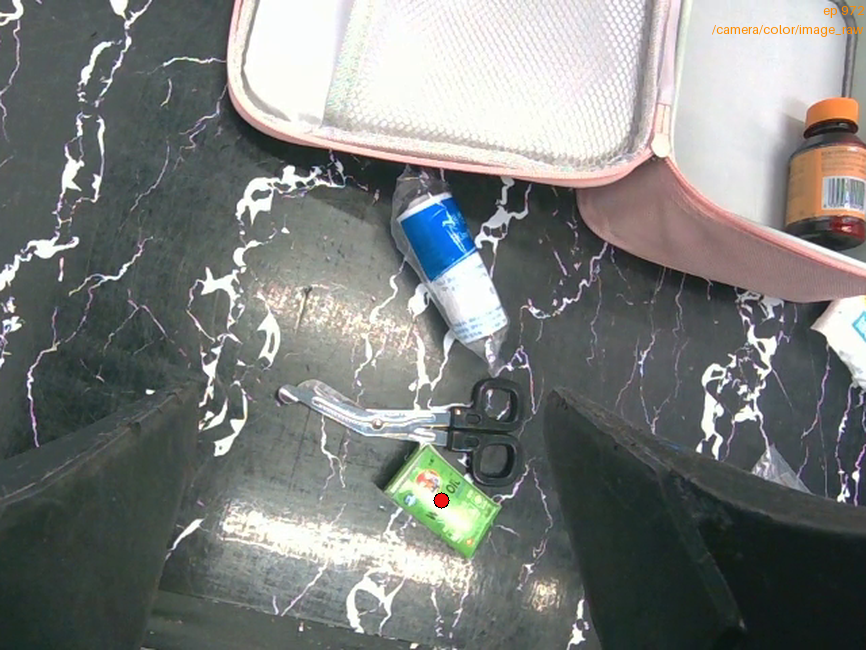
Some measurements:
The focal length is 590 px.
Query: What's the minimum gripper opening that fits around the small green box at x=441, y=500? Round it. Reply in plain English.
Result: I'd estimate 3 centimeters.
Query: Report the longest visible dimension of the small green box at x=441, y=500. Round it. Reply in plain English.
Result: It's 6 centimeters long.
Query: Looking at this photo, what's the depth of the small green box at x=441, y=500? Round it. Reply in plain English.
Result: 31 centimeters or so.
